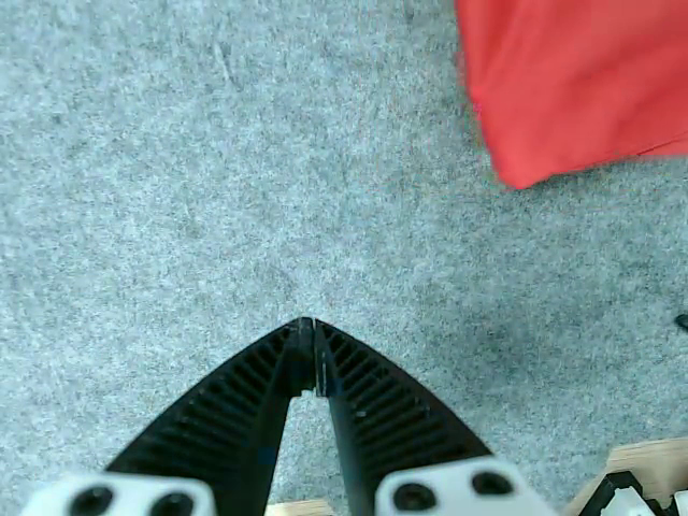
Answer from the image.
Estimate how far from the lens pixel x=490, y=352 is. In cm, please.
25.1cm
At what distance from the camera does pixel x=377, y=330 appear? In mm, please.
248mm
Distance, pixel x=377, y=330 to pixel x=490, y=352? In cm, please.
5.9cm
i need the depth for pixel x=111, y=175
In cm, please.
22.1cm
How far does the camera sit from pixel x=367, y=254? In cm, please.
23.4cm
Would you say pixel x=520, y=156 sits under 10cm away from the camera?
No
